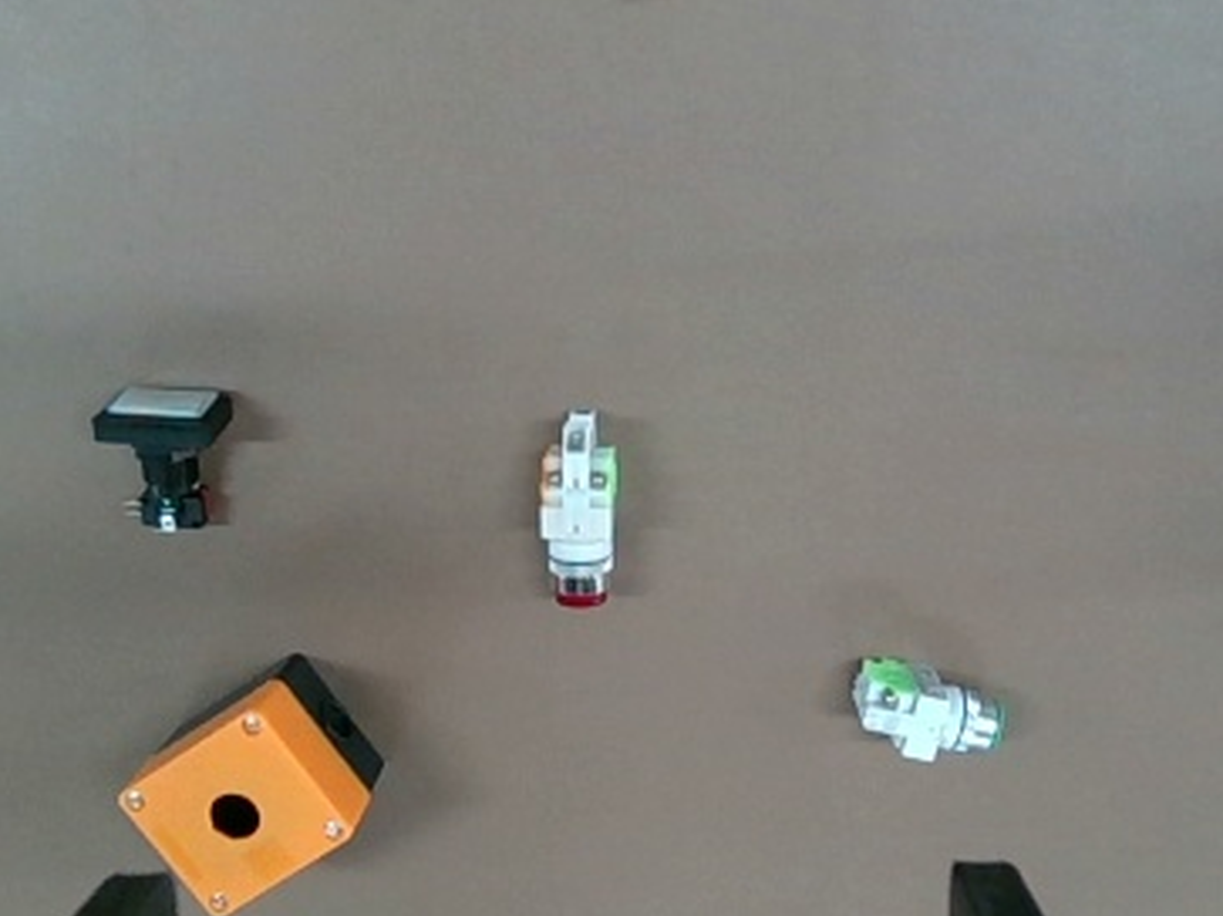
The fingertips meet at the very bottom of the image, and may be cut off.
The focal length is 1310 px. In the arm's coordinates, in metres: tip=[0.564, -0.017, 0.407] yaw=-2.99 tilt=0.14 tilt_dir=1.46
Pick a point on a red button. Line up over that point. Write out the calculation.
Red button: at (584, 520)
Where the gripper would land: (665, 334)
Gap right in the image ~ -0.034 m
Gap up in the image ~ -0.073 m
Image right, in the arm's axes = (cos(yaw), sin(yaw)) = (cos(-2.99), sin(-2.99)) = (-0.989, -0.151)
Image up, in the arm's axes = (-sin(yaw), cos(yaw)) = (0.151, -0.989)
Move = gap right * image right + gap up * image up = -0.034 * (-0.989, -0.151) + (-0.073) * (0.151, -0.989) = (0.023, 0.077) m
New position = tip + move = (0.564, -0.017) + (0.023, 0.077) = (0.587, 0.060) m
Length of the move = sqrt(0.023**2 + 0.077**2) = 0.080 m
Lined up before the move (within 0.02 m)? 0.080 >= 0.02, so no
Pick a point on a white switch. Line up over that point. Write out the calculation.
White switch: at (924, 712)
Where the gripper would land: (665, 334)
Gap right in the image ~ 0.110 m
Gap up in the image ~ -0.162 m
Image right, in the arm's axes = (cos(yaw), sin(yaw)) = (cos(-2.99), sin(-2.99)) = (-0.989, -0.151)
Image up, in the arm's axes = (-sin(yaw), cos(yaw)) = (0.151, -0.989)
Move = gap right * image right + gap up * image up = 0.110 * (-0.989, -0.151) + (-0.162) * (0.151, -0.989) = (-0.133, 0.144) m
New position = tip + move = (0.564, -0.017) + (-0.133, 0.144) = (0.431, 0.127) m
Length of the move = sqrt((-0.133)**2 + 0.144**2) = 0.196 m
Lined up before the move (within 0.02 m)? 0.196 >= 0.02, so no
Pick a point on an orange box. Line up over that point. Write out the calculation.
Orange box: at (251, 786)
Where the gripper would land: (665, 334)
Gap right in the image ~ -0.177 m
Gap up in the image ~ -0.178 m
Image right, in the arm's axes = (cos(yaw), sin(yaw)) = (cos(-2.99), sin(-2.99)) = (-0.989, -0.151)
Image up, in the arm's axes = (-sin(yaw), cos(yaw)) = (0.151, -0.989)
Move = gap right * image right + gap up * image up = -0.177 * (-0.989, -0.151) + (-0.178) * (0.151, -0.989) = (0.148, 0.203) m
New position = tip + move = (0.564, -0.017) + (0.148, 0.203) = (0.712, 0.186) m
Length of the move = sqrt(0.148**2 + 0.203**2) = 0.251 m
Lined up before the move (within 0.02 m)? 0.251 >= 0.02, so no
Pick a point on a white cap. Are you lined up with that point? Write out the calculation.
White cap: at (170, 442)
Where the gripper would land: (665, 334)
Gap right in the image ~ -0.210 m
Gap up in the image ~ -0.037 m
Image right, in the arm's axes = (cos(yaw), sin(yaw)) = (cos(-2.99), sin(-2.99)) = (-0.989, -0.151)
Image up, in the arm's axes = (-sin(yaw), cos(yaw)) = (0.151, -0.989)
Move = gap right * image right + gap up * image up = -0.210 * (-0.989, -0.151) + (-0.037) * (0.151, -0.989) = (0.202, 0.068) m
New position = tip + move = (0.564, -0.017) + (0.202, 0.068) = (0.766, 0.051) m
Length of the move = sqrt(0.202**2 + 0.068**2) = 0.213 m
Lined up (within 0.02 m)? 0.213 >= 0.02, so no
